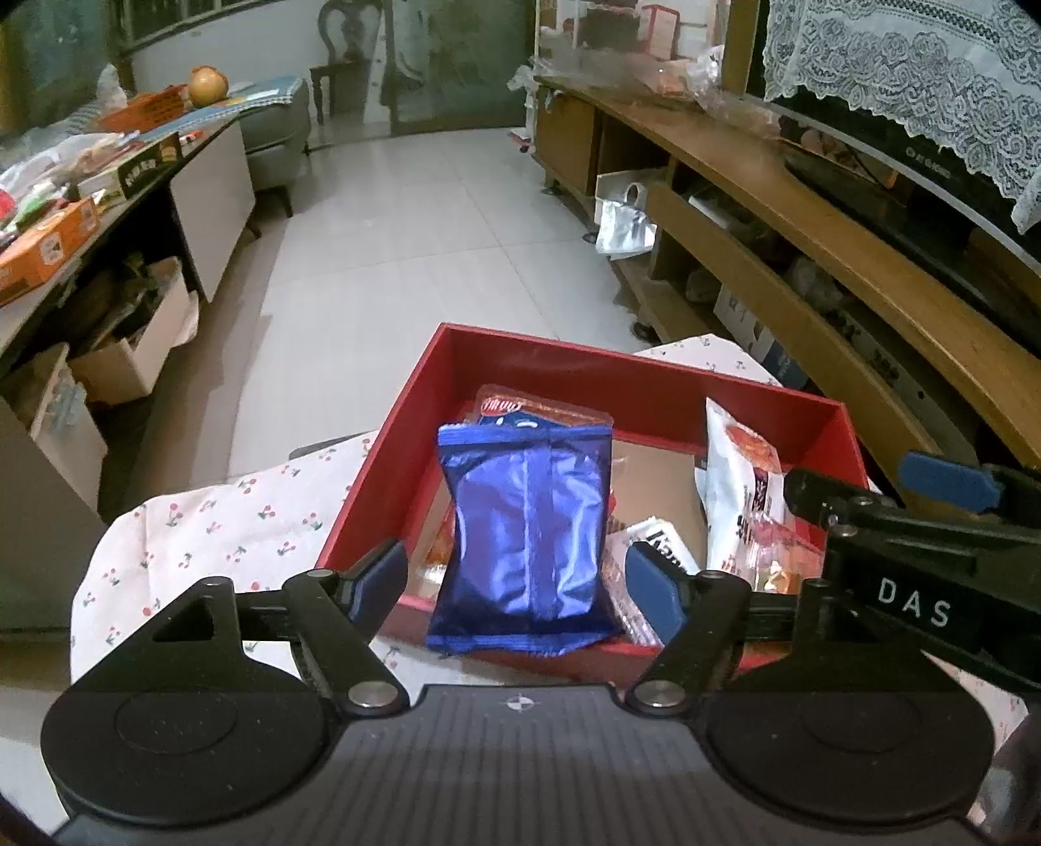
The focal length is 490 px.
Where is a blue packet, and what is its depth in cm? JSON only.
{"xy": [529, 541], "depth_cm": 19.1}
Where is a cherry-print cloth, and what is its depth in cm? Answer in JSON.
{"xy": [215, 521], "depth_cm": 27.7}
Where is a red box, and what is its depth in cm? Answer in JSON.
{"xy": [635, 380], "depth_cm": 31.1}
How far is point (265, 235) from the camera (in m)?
1.219
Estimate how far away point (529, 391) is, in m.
0.336
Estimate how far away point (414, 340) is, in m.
0.886
